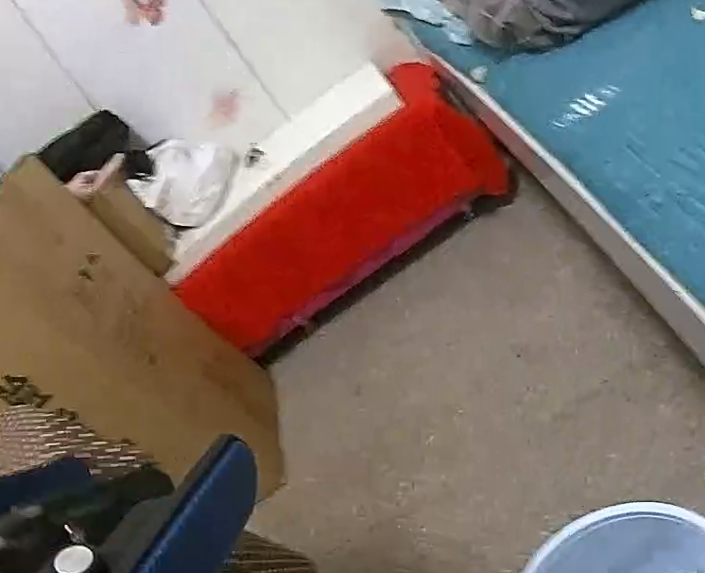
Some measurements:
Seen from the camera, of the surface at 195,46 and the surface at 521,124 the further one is the surface at 195,46.
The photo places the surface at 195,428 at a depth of 1.13 m.
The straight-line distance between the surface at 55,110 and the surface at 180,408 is 0.90 m.
